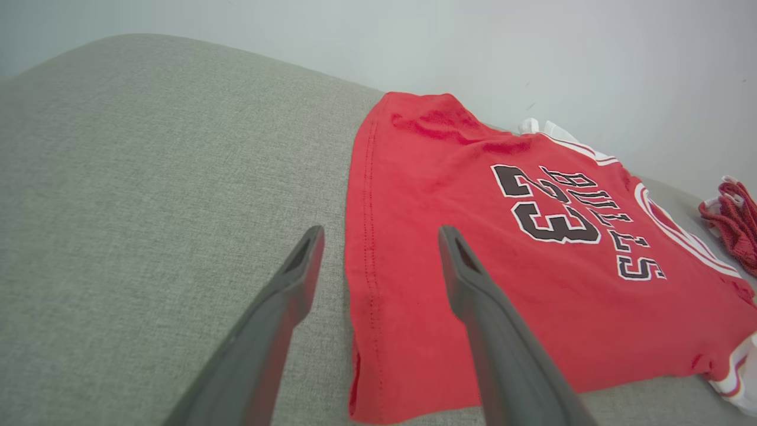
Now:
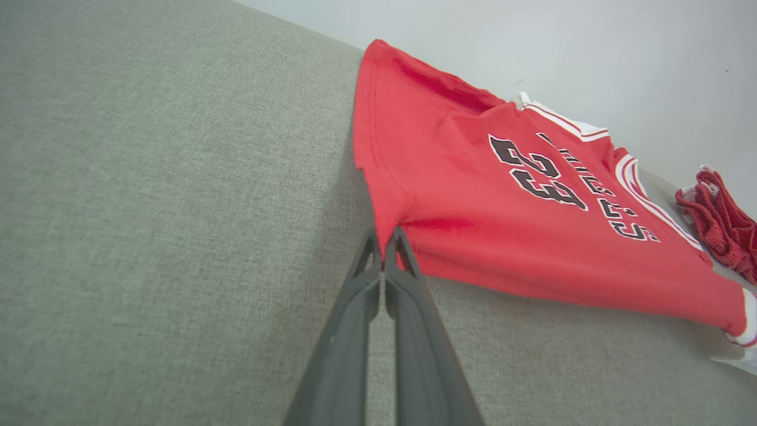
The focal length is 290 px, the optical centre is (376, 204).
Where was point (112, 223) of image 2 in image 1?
[159, 243]
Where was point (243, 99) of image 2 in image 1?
[269, 138]
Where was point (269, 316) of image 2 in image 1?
hidden
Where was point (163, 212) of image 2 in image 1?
[200, 234]
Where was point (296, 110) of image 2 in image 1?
[314, 145]
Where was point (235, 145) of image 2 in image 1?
[261, 177]
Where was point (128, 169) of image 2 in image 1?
[173, 199]
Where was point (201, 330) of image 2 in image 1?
[228, 332]
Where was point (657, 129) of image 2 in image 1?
[682, 145]
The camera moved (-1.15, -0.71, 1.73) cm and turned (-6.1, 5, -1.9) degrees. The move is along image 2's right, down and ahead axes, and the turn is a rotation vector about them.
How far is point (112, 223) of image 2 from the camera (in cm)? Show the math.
Match in image 1: (159, 243)
Lens distortion: too large to triangulate
Depth by eye ≈ 11.9 cm
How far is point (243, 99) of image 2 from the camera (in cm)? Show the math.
Match in image 1: (269, 138)
Lens distortion: small
Corrected for the turn = (269, 138) rotated by (6.1, -5, 1.9) degrees = (238, 97)
Parallax in x = 238 - 243 = -5 px, too small to triangulate
Depth by eye ≈ 18.8 cm
